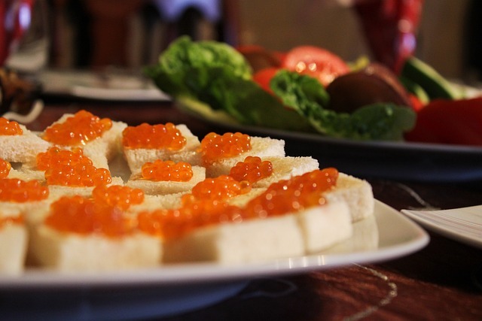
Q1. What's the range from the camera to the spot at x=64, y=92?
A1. About 0.772 metres from the camera.

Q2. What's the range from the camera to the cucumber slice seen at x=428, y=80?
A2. About 0.758 metres from the camera.

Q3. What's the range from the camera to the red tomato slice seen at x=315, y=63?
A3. About 0.770 metres from the camera.

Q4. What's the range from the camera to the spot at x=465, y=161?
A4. About 0.587 metres from the camera.

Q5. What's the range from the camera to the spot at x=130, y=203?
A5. About 0.427 metres from the camera.

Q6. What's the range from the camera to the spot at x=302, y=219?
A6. About 0.405 metres from the camera.

